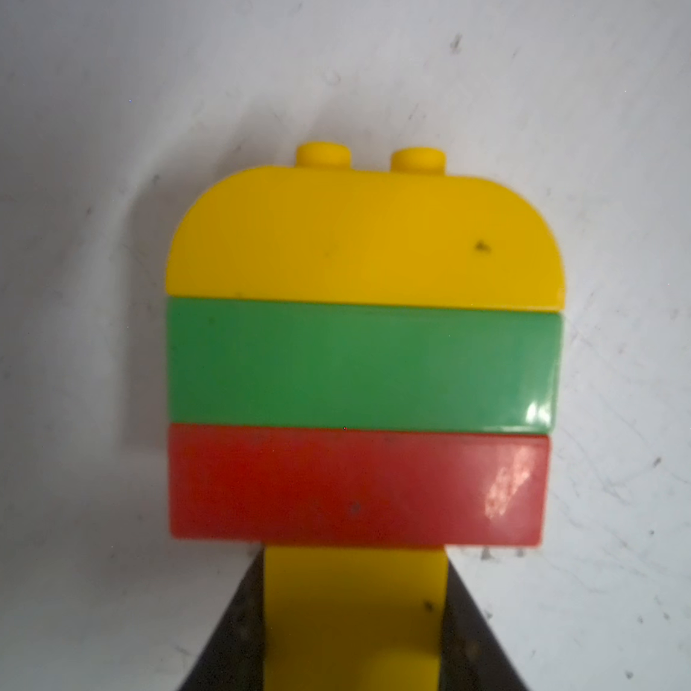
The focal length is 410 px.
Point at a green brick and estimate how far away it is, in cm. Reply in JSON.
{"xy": [265, 362], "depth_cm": 6.4}
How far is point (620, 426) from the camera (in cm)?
10.9
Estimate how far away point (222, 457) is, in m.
0.065
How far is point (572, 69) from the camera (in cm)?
9.4
